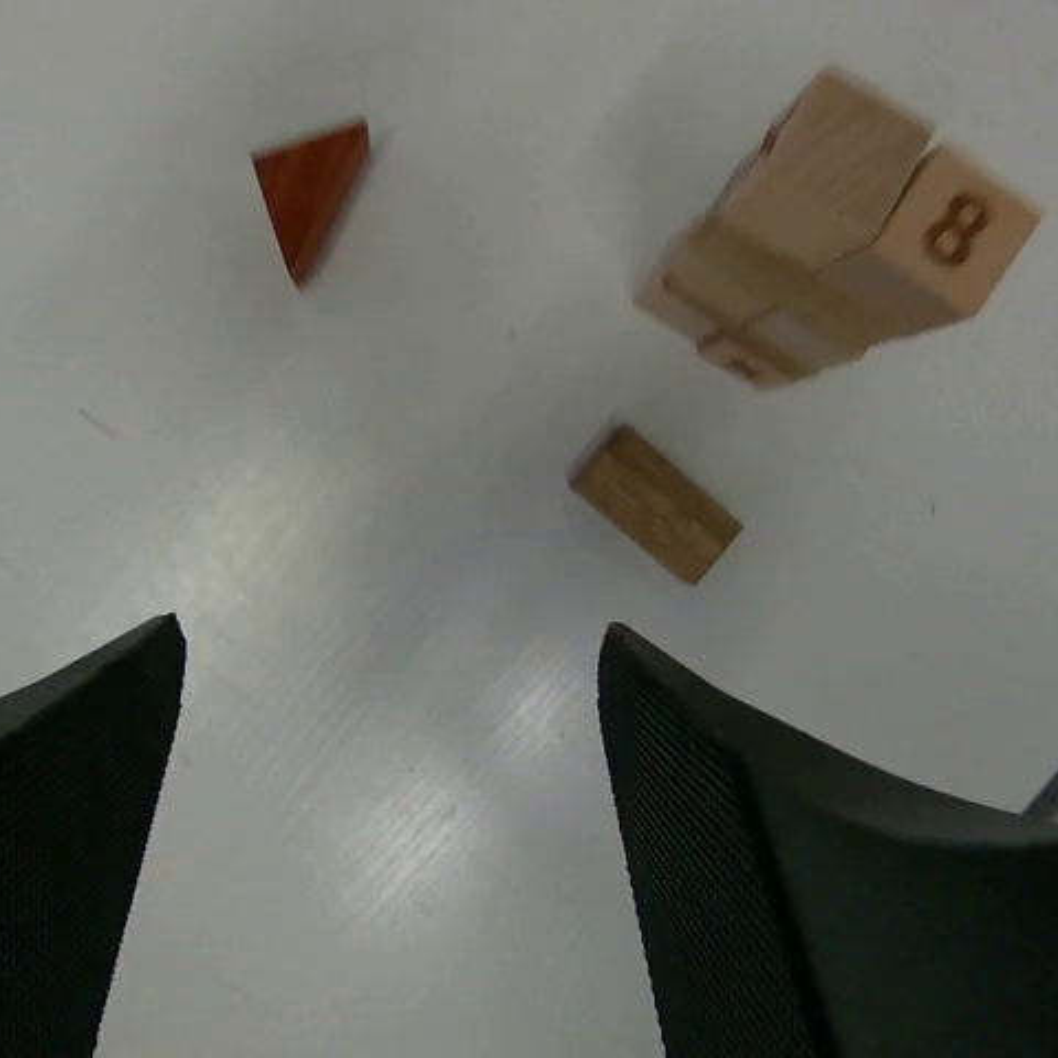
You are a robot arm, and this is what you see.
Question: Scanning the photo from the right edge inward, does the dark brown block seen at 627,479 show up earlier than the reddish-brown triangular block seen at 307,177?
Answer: yes

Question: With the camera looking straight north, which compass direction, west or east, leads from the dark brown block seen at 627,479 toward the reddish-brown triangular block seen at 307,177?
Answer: west

